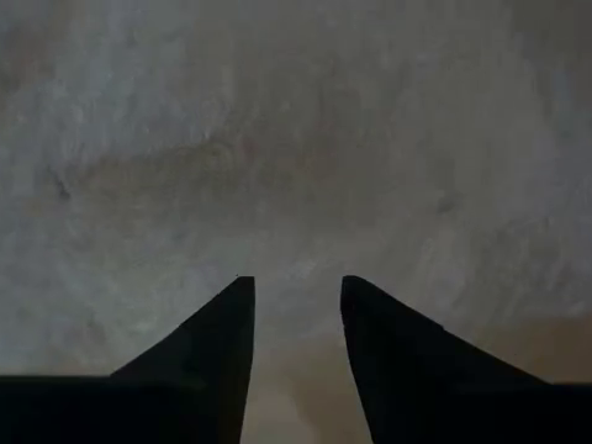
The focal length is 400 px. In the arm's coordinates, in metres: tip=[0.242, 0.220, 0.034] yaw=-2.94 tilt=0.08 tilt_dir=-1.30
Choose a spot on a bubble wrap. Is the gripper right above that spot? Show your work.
Bubble wrap: at (232, 147)
Going straight down, the gripper lands at: (290, 250)
Gap right in the image ≈ -0.019 m
Gap up in the image ≈ 0.036 m
Image right, in the arm's axes = (cos(yaw), sin(yaw)) = (cos(-2.94), sin(-2.94)) = (-0.980, -0.200)
Image up, in the arm's axes = (-sin(yaw), cos(yaw)) = (0.200, -0.980)
Move = gap right × image right + gap up × image up = -0.019 × (-0.980, -0.200) + 0.036 × (0.200, -0.980) = (0.026, -0.031) m
New position = tip + move = (0.242, 0.220) + (0.026, -0.031) = (0.268, 0.189) m
Length of the move = √(0.026² + (-0.031)²) = 0.040 m
Lined up (within 0.02 m)? 0.040 ≥ 0.02, so no
